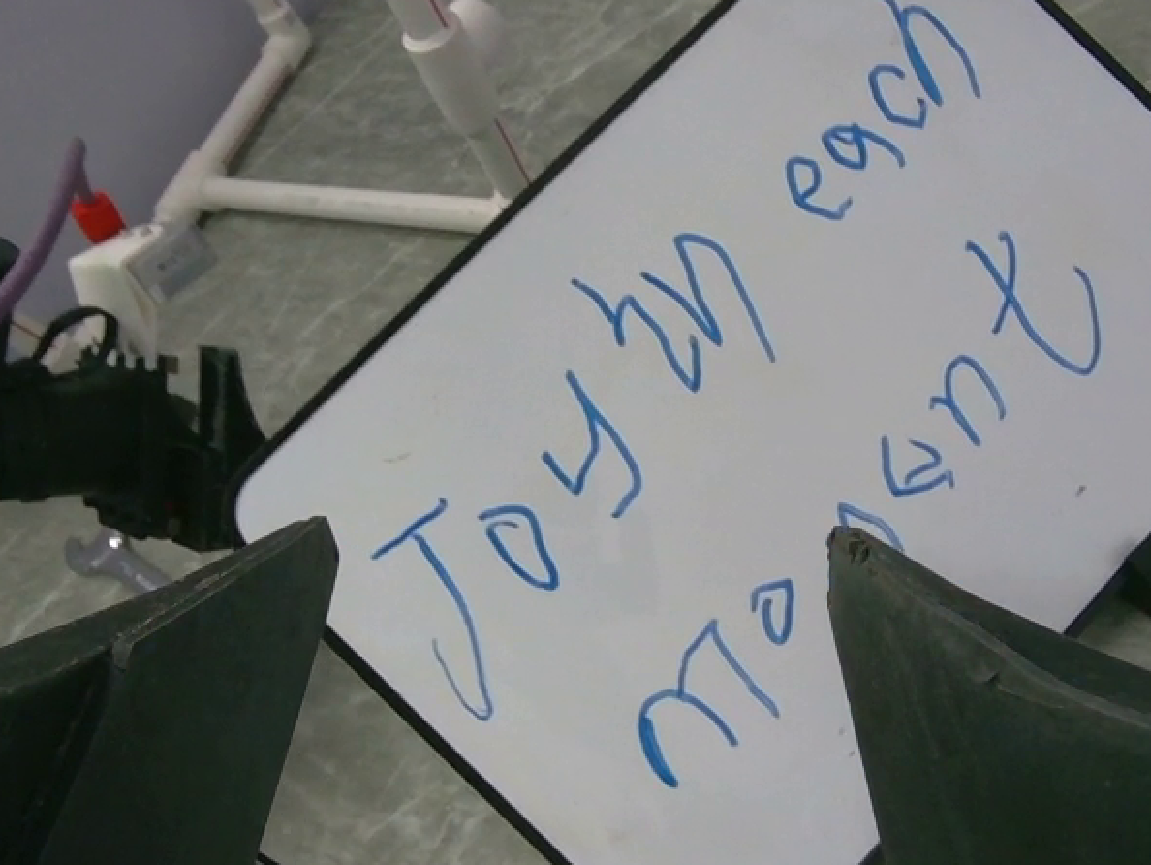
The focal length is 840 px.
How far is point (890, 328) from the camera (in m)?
0.36
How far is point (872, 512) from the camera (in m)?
0.35
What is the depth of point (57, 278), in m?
0.70
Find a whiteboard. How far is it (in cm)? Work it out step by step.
Location: (890, 295)
Edges: (459, 765), (1125, 77)
Apparent size = √((1125 − 459)² + (765 − 77)²) = 958 px
True size ≈ 41.4 cm
Distance = focal length × true size / apparent size = 840 × 41.4 / 958 = 36.3 cm
